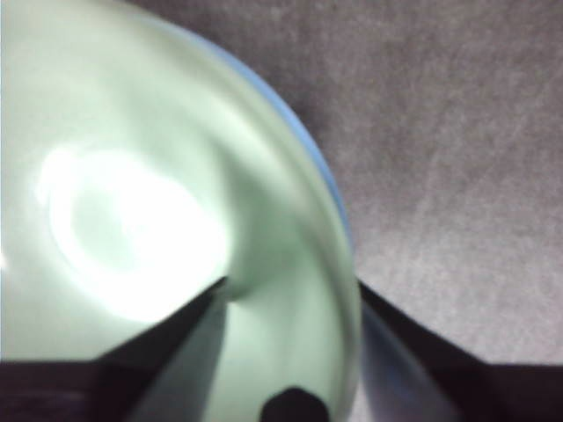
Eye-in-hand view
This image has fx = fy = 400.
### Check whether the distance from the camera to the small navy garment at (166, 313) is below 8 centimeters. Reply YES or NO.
Not in the image.

### Compute the depth of the top green bowl at (133, 221) in camera coordinates. (Unit: cm) Number only.
15.3

